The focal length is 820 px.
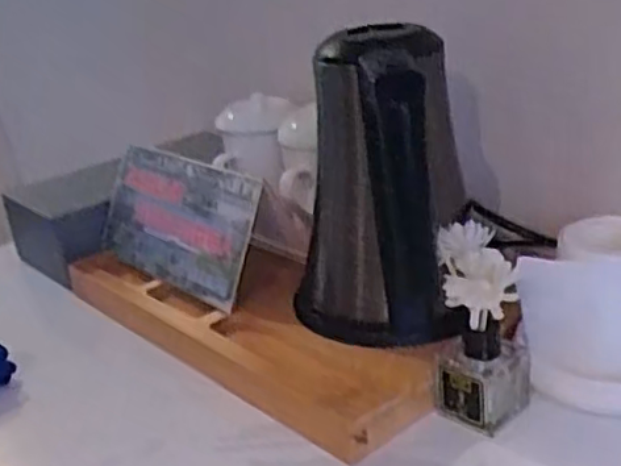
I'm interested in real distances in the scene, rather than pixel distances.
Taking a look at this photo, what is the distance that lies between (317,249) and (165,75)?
567 mm

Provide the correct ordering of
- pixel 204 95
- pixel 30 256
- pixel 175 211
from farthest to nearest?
pixel 204 95, pixel 30 256, pixel 175 211

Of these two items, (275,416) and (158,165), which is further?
(158,165)

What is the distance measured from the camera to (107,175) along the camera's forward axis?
2.447ft

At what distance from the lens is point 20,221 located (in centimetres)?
82.3

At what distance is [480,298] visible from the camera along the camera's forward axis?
0.460 m

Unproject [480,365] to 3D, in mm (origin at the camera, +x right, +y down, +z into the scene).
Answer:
(104, 81, 501)

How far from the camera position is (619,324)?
1.603 ft

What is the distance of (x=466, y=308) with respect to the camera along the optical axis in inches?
18.12

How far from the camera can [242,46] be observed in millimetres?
1166

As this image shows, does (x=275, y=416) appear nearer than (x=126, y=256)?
Yes

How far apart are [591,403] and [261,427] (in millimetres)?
207

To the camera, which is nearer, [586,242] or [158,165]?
[586,242]

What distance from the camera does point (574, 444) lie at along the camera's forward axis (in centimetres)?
48.0

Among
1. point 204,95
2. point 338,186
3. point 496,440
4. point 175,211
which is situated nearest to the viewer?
point 496,440

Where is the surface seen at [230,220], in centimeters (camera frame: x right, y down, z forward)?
(-6.1, -1.0, 63.2)

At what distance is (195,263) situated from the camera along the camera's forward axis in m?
0.649

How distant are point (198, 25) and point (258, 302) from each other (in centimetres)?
60.5

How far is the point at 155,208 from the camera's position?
27.60 inches

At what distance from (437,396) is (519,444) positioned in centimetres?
5.6

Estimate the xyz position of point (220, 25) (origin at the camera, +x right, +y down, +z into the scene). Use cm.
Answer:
(-12.4, -28.5, 113.3)

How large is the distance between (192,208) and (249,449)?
225 mm

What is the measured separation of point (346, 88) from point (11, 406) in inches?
13.27
